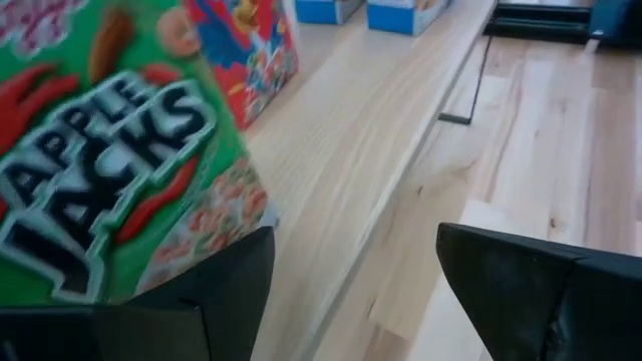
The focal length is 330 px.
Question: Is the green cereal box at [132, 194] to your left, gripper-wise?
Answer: Yes.

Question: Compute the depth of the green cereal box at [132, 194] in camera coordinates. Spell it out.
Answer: Eight centimetres.

